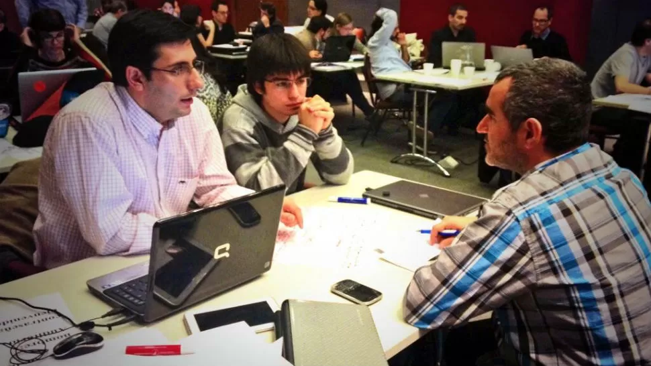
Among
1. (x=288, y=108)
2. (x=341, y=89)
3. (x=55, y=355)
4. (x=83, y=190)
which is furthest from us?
(x=341, y=89)

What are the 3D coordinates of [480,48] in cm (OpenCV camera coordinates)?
(144, -124, 549)

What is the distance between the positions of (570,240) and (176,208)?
1.20 metres

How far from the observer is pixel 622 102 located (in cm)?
420

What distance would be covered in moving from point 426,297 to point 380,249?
39 cm

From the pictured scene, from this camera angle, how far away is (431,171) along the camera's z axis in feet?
16.9

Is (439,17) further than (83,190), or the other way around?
(439,17)

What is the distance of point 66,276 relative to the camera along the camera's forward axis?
153 centimetres

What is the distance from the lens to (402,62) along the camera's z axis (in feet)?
19.2

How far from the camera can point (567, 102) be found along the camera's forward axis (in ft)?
4.44

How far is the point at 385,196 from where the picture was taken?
6.90ft

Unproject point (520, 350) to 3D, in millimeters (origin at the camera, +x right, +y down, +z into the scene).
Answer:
(445, 384, 1355)

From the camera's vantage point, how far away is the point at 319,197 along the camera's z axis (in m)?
2.17

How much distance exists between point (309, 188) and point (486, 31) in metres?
6.03

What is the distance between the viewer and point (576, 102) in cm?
136

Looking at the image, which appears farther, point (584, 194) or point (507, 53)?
point (507, 53)

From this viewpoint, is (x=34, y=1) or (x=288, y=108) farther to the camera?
(x=34, y=1)

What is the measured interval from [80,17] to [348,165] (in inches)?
203

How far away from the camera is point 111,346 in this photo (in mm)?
1211

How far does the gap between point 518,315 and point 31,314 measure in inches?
43.2

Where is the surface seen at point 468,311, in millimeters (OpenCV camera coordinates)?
(318, 285, 1318)

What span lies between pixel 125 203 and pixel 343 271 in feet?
2.05

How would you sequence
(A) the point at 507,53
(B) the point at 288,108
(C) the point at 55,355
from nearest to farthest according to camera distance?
(C) the point at 55,355 < (B) the point at 288,108 < (A) the point at 507,53
